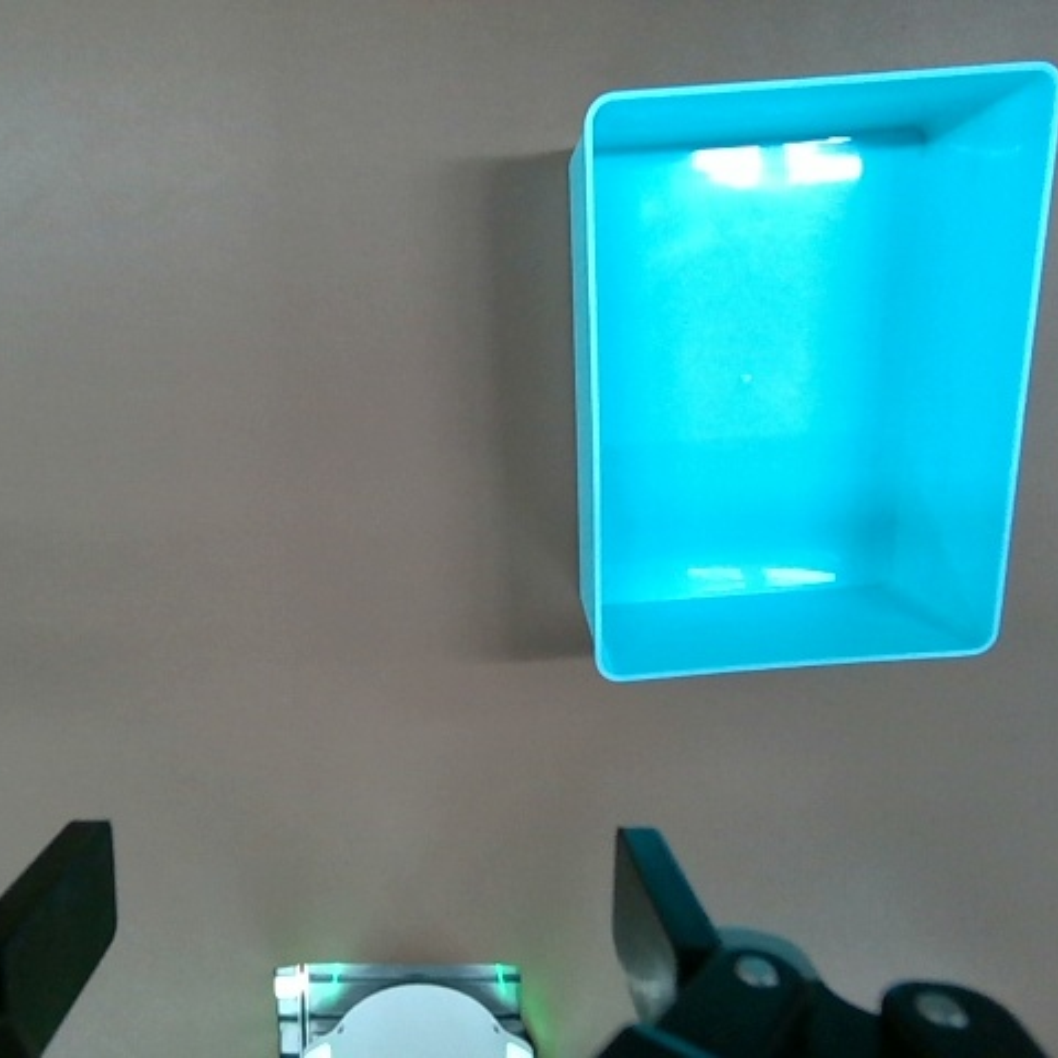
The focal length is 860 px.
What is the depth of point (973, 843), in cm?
65.6
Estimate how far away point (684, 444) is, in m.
0.573
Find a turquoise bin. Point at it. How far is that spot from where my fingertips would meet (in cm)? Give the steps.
Where the fingertips would meet: at (372, 843), depth ~ 16.4 cm
Turquoise bin: at (807, 254), depth ~ 54.2 cm
Forward = object depth - fingertip depth = 54.2 - 16.4 = 37.8 cm
Right of the fingertips ~ 25.3 cm
Down from the fingertips ~ -23.8 cm
Total distance = sqrt(forward**2 + right**2 + down**2) = sqrt(37.8**2 + 25.3**2 + (-23.8)**2) = 51.3 cm
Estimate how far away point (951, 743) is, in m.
0.633
